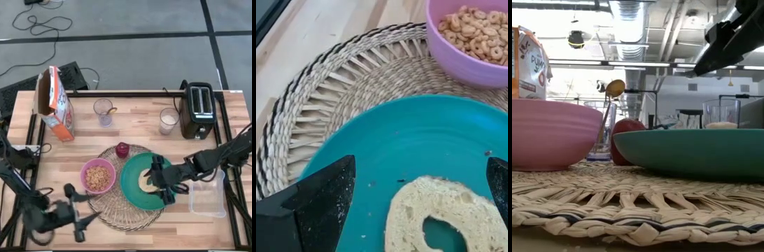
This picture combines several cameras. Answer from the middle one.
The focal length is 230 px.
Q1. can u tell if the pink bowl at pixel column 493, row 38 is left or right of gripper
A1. Confirmed: right.

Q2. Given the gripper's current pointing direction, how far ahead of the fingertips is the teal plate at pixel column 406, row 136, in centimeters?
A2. Approximately 12.1 cm.

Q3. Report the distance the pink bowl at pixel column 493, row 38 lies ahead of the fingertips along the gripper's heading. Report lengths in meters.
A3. 0.194 m from the fingertips.

